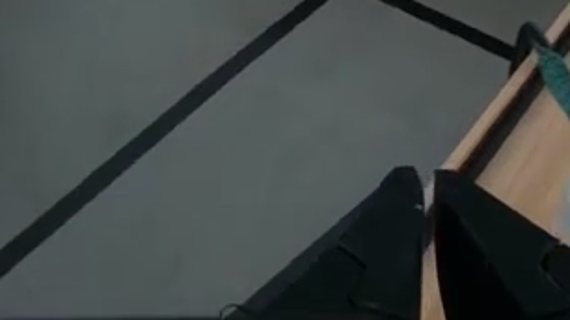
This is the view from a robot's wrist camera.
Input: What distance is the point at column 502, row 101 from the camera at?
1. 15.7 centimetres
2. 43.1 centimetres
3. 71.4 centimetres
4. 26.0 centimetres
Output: 3.
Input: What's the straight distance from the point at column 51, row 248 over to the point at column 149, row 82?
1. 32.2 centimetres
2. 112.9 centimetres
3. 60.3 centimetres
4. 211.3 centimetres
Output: 3.
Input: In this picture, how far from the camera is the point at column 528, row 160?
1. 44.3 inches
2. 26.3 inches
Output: 2.
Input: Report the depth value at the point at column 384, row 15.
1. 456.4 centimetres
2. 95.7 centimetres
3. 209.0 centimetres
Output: 3.
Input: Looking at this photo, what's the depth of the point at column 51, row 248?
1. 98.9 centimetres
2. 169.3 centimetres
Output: 2.
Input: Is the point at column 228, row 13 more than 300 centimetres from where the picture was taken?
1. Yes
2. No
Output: 2.
